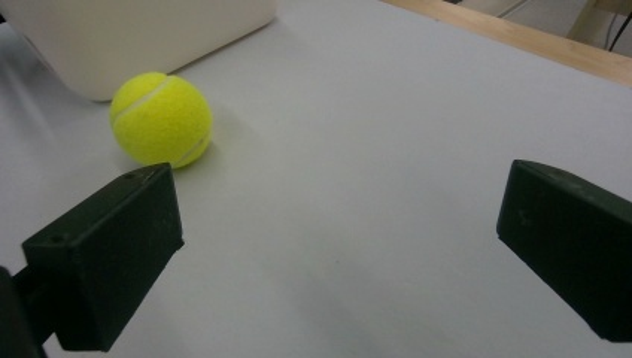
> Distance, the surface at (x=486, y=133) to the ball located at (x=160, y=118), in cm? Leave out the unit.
24.1
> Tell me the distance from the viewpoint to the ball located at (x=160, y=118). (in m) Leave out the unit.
0.203
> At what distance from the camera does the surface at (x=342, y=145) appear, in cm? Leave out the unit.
25.5
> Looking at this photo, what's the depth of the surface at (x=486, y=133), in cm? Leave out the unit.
25.7
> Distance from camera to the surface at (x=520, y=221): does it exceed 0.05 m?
yes
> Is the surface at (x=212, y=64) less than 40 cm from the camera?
yes
